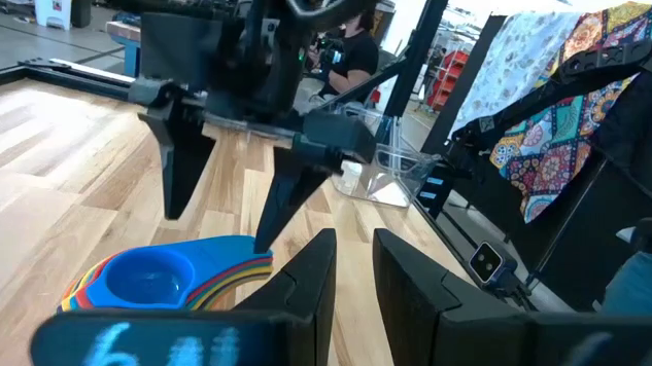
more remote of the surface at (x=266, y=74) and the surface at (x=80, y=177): surface at (x=80, y=177)
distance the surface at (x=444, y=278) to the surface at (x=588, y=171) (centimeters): 261.2
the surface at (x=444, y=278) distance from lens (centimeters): 7.2
